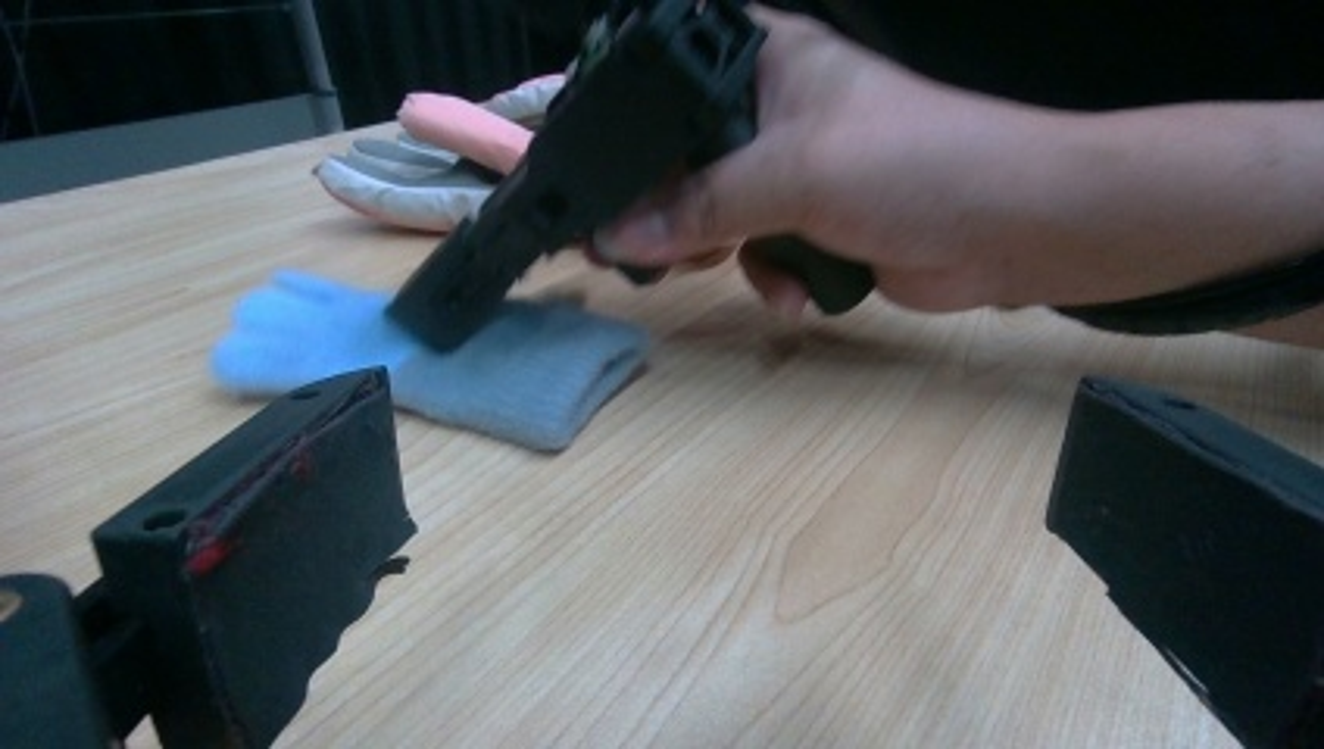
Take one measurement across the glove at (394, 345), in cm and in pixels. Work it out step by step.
Physical size ≈ 13.6 cm
Opposite edges: (234, 315), (620, 388)
Size in the image = √((620 − 234)² + (388 − 315)²) = 393 px
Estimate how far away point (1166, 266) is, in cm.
17.7
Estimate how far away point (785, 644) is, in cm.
14.8
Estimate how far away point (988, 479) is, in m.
0.193
